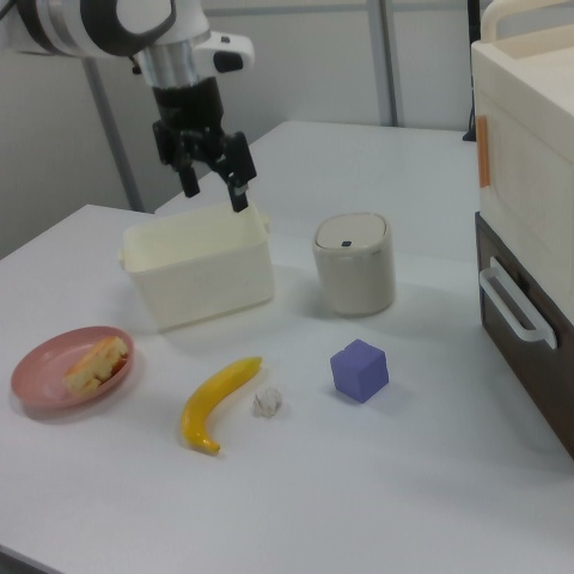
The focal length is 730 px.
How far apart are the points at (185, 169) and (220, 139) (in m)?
0.11
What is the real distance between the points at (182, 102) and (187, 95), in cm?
1.1
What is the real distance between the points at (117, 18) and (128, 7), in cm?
1.6
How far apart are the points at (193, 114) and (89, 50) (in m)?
0.15
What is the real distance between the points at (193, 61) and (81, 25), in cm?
14.0
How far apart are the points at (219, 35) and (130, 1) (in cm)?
15.5
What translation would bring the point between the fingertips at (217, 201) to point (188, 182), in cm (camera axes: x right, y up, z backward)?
-4.0, 2.6, -0.9
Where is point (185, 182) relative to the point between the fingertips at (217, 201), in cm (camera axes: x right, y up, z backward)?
-4.2, 2.6, -0.5
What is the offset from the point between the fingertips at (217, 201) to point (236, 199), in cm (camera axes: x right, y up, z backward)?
3.3, -0.2, 4.1
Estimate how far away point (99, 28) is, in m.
0.70
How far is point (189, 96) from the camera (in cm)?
83.7
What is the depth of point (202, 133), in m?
0.88
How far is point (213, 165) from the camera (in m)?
0.89
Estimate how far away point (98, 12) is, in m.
0.69
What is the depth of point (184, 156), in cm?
92.0
